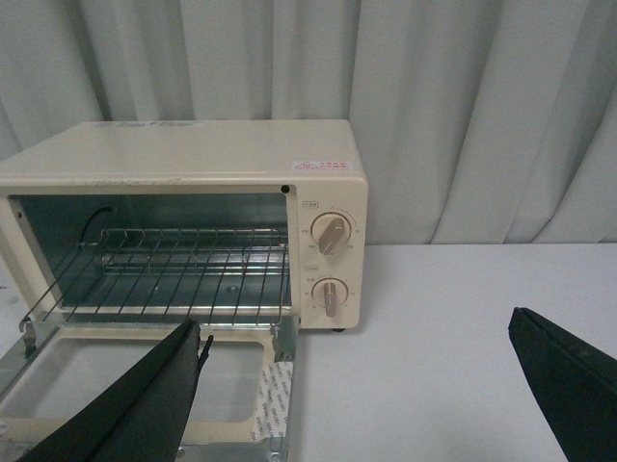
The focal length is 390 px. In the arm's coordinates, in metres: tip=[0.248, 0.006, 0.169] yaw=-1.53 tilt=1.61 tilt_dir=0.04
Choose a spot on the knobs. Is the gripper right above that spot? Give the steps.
Knobs: at (330, 297)
Going straight down, the gripper lands: below the picture
Offset right in the picture ≈ 0.012 m
Offset up in the picture ≈ 0.233 m
Picture right, in the arm's axes = (cos(yaw), sin(yaw)) = (cos(-1.53), sin(-1.53)) = (0.041, -0.999)
Picture up, in the arm's axes = (-sin(yaw), cos(yaw)) = (0.999, 0.041)
Move = offset right × picture right + offset up × picture up = 0.012 × (0.041, -0.999) + 0.233 × (0.999, 0.041) = (0.233, -0.002) m
Goal = tip + move = (0.248, 0.006) + (0.233, -0.002) = (0.481, 0.004) m
Length of the move = √(0.233² + (-0.002)²) = 0.233 m
Lined up (within 0.02 m)? 0.233 ≥ 0.02, so no
